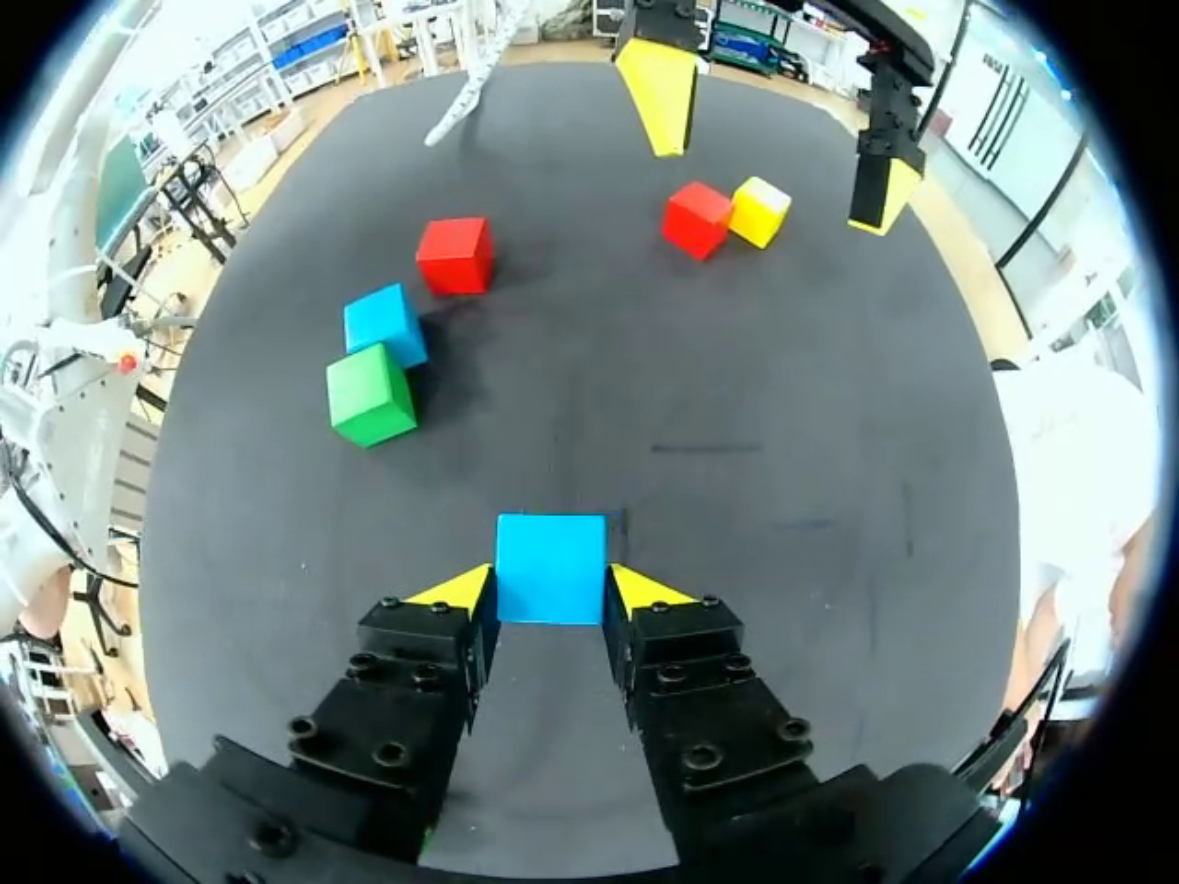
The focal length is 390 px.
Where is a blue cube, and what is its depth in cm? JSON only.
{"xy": [549, 557], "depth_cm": 10.0}
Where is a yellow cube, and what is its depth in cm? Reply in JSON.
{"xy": [759, 203], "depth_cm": 18.1}
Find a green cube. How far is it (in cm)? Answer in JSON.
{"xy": [371, 406], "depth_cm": 14.1}
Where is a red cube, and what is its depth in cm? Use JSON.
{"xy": [455, 244], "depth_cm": 16.9}
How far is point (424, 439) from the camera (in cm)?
16.6
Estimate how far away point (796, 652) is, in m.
0.128
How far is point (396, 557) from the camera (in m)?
0.148
